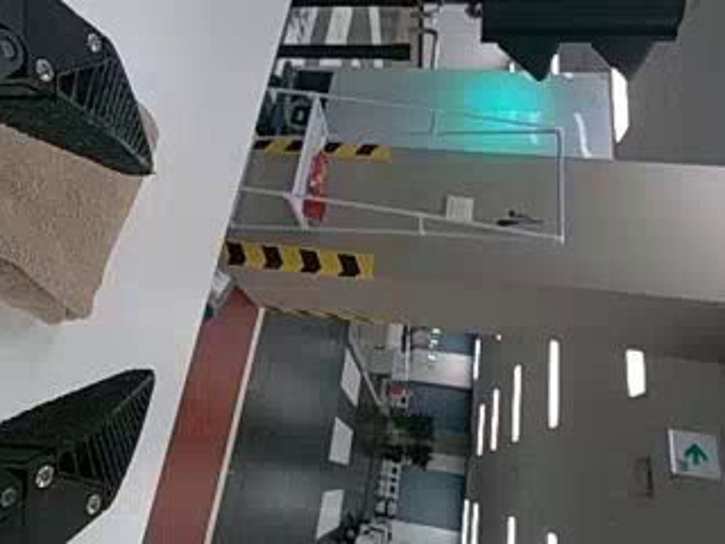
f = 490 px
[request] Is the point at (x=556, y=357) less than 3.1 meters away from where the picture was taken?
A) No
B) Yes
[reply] A) No
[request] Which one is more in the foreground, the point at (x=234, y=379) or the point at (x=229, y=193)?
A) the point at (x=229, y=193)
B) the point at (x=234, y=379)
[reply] A) the point at (x=229, y=193)
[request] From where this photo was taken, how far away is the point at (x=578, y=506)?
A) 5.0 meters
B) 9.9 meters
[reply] A) 5.0 meters
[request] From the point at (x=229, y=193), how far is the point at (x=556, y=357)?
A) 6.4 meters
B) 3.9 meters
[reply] A) 6.4 meters
